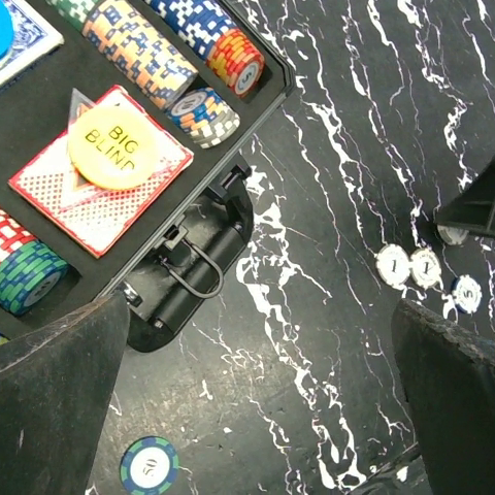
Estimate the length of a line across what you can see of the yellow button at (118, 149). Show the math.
True size ≈ 5.1 cm
Endpoints: (82, 113), (148, 179)
Apparent size = sqrt((148 - 82)^2 + (179 - 113)^2) = 93 px
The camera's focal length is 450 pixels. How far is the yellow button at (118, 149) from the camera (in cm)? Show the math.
Depth = focal length * true size / apparent size = 450 * 5.1 / 93 = 24.7 cm
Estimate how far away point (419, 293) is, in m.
0.436
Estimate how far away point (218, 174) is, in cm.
31.1
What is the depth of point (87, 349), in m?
0.116
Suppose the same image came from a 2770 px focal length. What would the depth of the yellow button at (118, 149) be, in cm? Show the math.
Depth = focal length * true size / apparent size = 2770 * 5.1 / 93 = 151.9 cm
